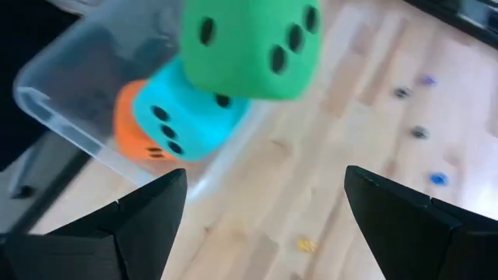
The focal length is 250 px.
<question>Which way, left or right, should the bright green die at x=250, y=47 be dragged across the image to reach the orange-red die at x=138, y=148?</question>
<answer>left</answer>
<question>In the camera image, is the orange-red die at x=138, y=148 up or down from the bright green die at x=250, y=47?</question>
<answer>down</answer>
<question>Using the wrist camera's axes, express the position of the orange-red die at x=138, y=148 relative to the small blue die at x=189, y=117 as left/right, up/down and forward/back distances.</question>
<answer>left: 3.2 inches, down: 1.1 inches and forward: 3.8 inches</answer>
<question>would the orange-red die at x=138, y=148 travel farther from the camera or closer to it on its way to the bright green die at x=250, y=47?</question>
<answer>closer</answer>
